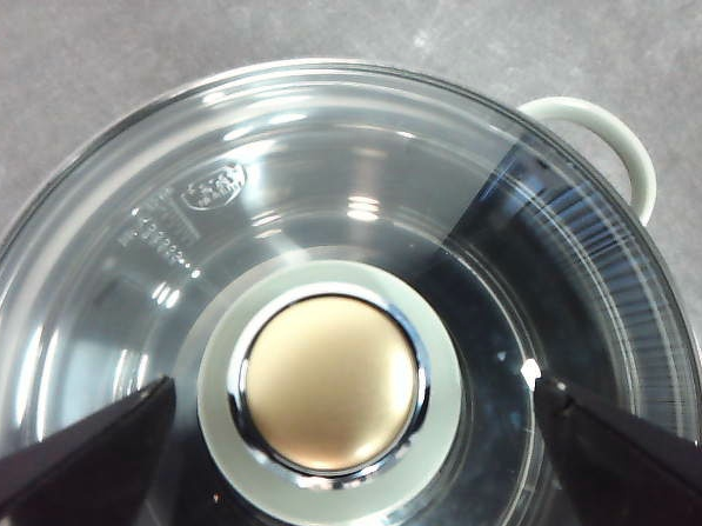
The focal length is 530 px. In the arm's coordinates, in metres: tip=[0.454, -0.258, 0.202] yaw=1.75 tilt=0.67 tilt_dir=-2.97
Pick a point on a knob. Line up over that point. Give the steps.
Knob: pixel (329, 381)
Where the gripper would land: (355, 391)
Offset right in the image ≈ -0.006 m
Offset up in the image ≈ 0.001 m
Image right, in the arm's axes = (cos(yaw), sin(yaw)) = (cos(1.75), sin(1.75)) = (-0.178, 0.984)
Image up, in the arm's axes = (-sin(yaw), cos(yaw)) = (-0.984, -0.178)
Move = offset right * image right + offset up * image up = -0.006 * (-0.178, 0.984) + 0.001 * (-0.984, -0.178) = (0.000, -0.006) m
Target = tip + move = (0.454, -0.258) + (0.000, -0.006) = (0.454, -0.264) m
Length of the move = sqrt(0.000^2 + (-0.006)^2) = 0.006 m
Lined up to begin with (within 0.02 m)? 0.006 < 0.02, so yes
